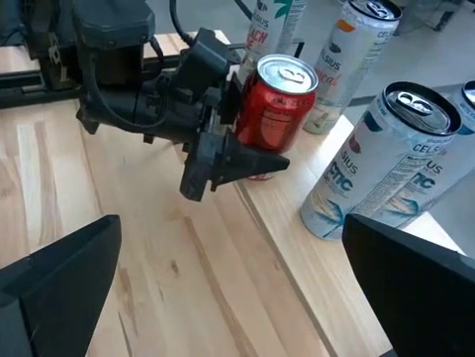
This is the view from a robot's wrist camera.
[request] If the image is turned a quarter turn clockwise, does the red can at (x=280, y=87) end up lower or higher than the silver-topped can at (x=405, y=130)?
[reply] higher
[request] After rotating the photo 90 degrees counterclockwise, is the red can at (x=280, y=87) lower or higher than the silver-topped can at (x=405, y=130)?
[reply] lower
